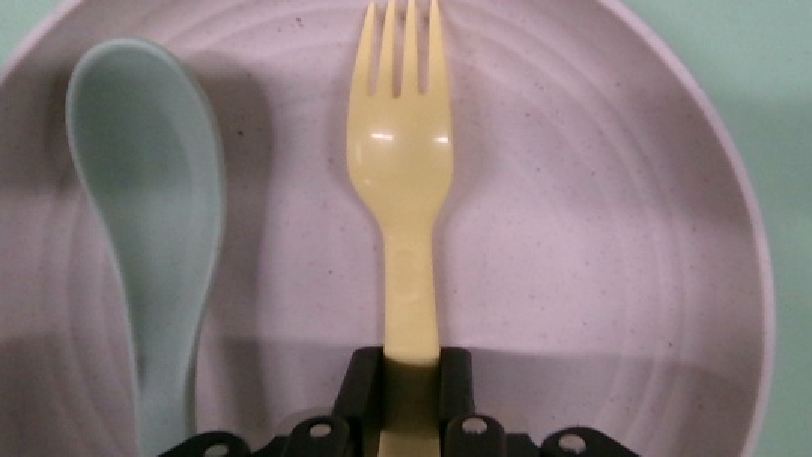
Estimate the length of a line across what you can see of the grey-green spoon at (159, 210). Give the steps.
True size ≈ 8.6 cm
Opposite edges: (120, 39), (195, 365)
Size in pixels = √((195 − 120)² + (365 − 39)²) = 335 px
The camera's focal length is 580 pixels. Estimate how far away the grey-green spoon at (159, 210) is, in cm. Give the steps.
Distance from the camera = focal length × true size ÷ size in pixels = 580 × 8.6 ÷ 335 = 14.9 cm
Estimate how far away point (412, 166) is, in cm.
14.5
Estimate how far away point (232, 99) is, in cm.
15.4
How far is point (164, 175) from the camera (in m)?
0.150
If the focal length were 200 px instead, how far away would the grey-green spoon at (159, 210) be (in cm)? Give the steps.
Distance from the camera = focal length × true size ÷ size in pixels = 200 × 8.6 ÷ 335 = 5.1 cm
